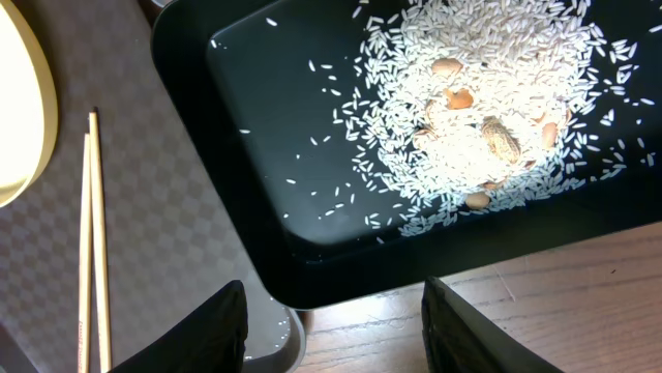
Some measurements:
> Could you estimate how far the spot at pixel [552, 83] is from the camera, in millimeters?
183 millimeters
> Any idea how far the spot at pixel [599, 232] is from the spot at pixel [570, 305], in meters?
0.085 meters
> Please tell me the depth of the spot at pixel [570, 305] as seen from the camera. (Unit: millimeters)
225 millimeters
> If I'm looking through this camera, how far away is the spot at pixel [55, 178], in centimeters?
25.6 centimeters
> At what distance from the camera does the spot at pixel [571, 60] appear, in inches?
7.1 inches
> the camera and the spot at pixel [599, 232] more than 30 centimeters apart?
no
